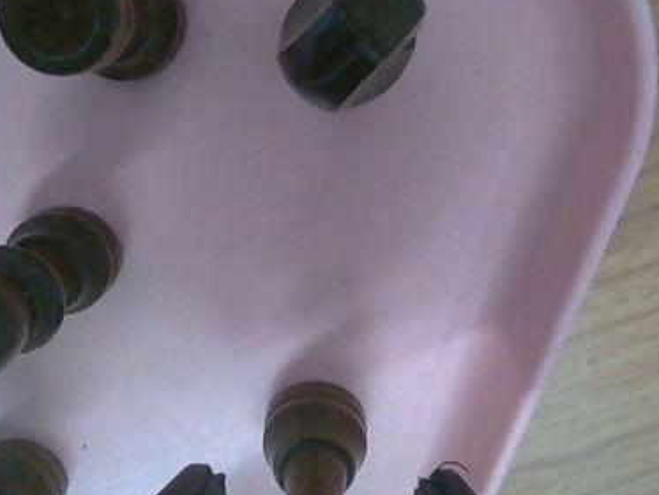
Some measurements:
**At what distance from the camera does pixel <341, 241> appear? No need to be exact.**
11 centimetres.

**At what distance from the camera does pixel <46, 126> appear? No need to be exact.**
11 centimetres.

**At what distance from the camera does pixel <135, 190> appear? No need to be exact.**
11 centimetres.

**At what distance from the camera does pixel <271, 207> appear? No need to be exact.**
11 centimetres.

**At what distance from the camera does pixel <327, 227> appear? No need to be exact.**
11 centimetres.

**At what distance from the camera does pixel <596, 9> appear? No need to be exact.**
10 centimetres.

